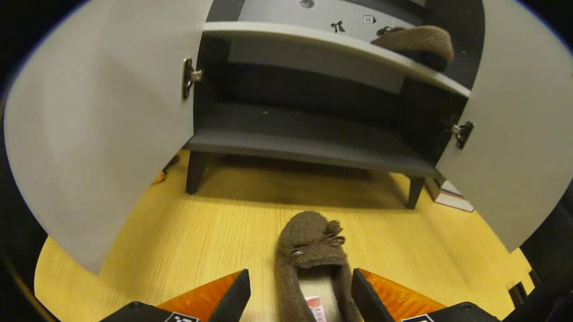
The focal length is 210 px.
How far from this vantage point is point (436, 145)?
34.7cm

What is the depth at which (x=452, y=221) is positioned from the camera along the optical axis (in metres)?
0.374

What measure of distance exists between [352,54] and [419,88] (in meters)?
0.273

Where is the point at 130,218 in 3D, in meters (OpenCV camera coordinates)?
(-0.267, 0.097, 0.270)

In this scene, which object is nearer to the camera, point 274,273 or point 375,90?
point 274,273

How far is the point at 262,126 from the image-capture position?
0.379 m

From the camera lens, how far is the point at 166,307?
0.072 m

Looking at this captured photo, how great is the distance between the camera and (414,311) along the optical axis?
0.062m

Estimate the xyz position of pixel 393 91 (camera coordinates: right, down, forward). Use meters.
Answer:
(0.292, -0.233, 0.509)

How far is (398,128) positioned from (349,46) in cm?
35.8

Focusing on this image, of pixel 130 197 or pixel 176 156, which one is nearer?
pixel 130 197

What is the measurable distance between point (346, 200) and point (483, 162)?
277mm

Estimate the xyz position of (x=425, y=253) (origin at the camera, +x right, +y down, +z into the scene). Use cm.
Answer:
(24.8, 18.3, 28.0)

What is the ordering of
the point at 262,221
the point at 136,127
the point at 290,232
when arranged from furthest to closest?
the point at 262,221 → the point at 290,232 → the point at 136,127

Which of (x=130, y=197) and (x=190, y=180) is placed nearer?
(x=130, y=197)

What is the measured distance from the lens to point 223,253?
252 millimetres

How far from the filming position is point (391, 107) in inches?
21.16

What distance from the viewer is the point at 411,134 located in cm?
43.8

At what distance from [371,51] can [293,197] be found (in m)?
0.309

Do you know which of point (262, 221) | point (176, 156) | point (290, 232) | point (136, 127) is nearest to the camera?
point (136, 127)

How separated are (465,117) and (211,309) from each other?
17.72 inches

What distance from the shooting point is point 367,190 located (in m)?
0.444

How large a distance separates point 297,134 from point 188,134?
0.183 metres
